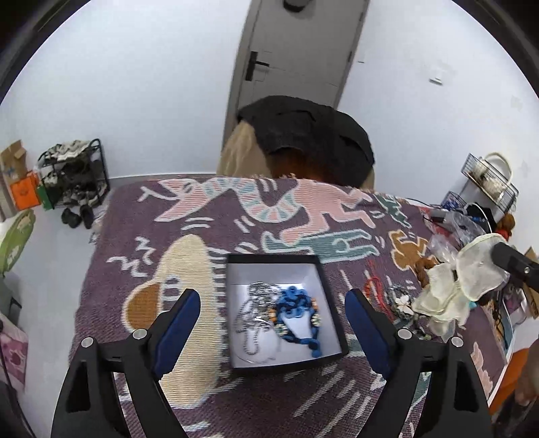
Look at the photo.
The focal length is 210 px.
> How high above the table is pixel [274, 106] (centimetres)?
12.4 cm.
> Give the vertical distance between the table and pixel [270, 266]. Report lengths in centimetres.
4.1 cm.
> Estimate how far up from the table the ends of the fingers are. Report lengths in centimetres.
10.8 cm.
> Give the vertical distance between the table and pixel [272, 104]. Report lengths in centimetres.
12.8 cm.
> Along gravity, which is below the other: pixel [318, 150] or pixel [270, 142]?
Pixel [318, 150].
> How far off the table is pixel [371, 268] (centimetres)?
0.0 cm.
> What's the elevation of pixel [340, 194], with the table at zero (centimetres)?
1.7 cm.
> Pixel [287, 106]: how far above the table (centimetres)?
13.2 cm.
